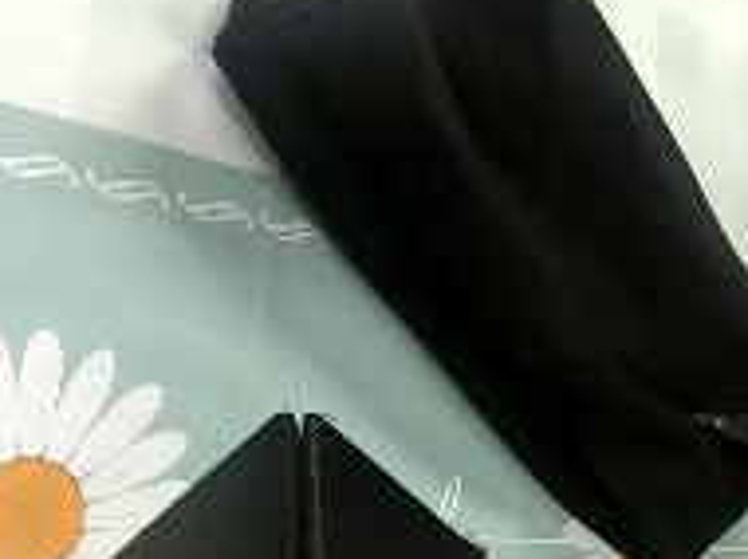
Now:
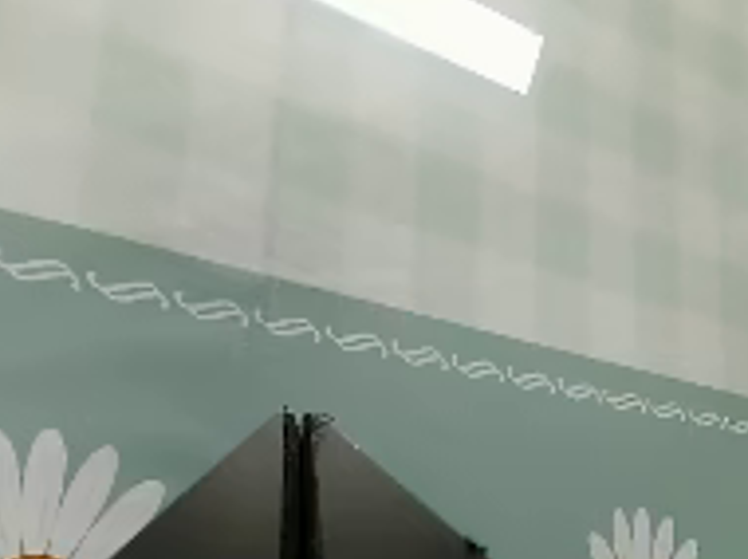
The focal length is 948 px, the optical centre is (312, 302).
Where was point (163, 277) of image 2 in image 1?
[164, 177]
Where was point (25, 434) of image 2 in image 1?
[20, 335]
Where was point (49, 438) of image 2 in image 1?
[44, 340]
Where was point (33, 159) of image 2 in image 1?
[28, 48]
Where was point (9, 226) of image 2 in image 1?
[3, 118]
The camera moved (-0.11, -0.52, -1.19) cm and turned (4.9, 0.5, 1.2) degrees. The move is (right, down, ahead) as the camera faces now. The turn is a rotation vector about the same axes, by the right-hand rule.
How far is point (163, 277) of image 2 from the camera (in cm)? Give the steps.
Same point in image 1: (164, 177)
Lens distortion: small
Corrected for the turn = (164, 177) rotated by (-4.9, -0.5, -1.2) degrees = (155, 262)
Parallax in y = 262 - 277 = -15 px
Pixels from centre = 262 - 302 = -40 px
Depth = (focal length * move down - pixels from centre * move ahead) / parallax = (948 * (-0.52) - (-40) * (-1.19)) / (-15) = (-492.96 - 47.6) / (-15) = -540.56 / (-15) = 36.0 cm
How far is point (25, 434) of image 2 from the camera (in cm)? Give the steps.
Same point in image 1: (20, 335)
Lens distortion: small
Corrected for the turn = (20, 335) rotated by (-4.9, -0.5, -1.2) degrees = (10, 423)
Parallax in x = 10 - 25 = -15 px
Pixels from centre = 10 - 312 = -302 px
Depth = (focal length * move right - pixels from centre * move ahead) / parallax = (948 * (-0.11) - (-302) * (-1.19)) / (-15) = (-104.28 - 359.38) / (-15) = -463.66 / (-15) = 30.9 cm
